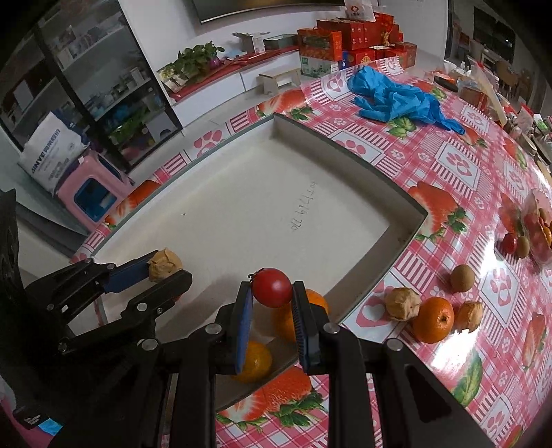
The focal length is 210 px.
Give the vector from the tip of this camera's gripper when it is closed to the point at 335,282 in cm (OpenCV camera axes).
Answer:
(5.2, 0.1, 3.6)

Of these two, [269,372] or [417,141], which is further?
[417,141]

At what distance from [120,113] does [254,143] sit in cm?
129.6

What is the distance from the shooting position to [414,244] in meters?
0.17

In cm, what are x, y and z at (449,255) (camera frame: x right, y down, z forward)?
(17.7, 2.0, 15.3)

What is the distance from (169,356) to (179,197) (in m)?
0.20

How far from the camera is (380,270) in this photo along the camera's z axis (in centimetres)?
16.2

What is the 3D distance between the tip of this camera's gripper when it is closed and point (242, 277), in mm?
57

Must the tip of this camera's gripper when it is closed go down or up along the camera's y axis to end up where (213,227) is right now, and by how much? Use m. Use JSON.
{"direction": "up", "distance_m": 0.044}

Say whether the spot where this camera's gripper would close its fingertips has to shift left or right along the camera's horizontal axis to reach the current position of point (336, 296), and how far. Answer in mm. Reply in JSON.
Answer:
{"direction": "right", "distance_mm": 52}

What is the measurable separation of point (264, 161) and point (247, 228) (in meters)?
0.09

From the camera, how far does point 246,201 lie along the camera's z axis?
217 mm

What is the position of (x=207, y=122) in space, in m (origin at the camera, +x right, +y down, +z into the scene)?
(-0.450, -0.807, 1.306)

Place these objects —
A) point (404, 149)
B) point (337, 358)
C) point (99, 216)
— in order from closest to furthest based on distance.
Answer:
point (337, 358) → point (404, 149) → point (99, 216)

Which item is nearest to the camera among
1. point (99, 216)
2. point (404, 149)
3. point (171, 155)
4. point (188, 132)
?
point (404, 149)

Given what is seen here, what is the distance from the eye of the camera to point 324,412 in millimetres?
119

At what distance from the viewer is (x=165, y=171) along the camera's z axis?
0.739 ft

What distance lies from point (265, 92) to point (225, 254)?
164.8 cm

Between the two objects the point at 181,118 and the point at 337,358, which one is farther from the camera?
the point at 181,118

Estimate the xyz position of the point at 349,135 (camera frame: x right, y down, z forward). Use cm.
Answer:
(10.5, -13.4, 24.7)

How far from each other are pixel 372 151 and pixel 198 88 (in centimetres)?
137.5

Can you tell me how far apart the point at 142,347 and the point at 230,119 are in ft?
0.84

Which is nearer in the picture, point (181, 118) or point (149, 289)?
point (149, 289)

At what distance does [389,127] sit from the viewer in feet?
0.80

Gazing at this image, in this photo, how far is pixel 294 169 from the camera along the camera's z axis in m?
0.23

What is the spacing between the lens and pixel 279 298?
0.11 metres

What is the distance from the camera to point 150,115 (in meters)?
1.05
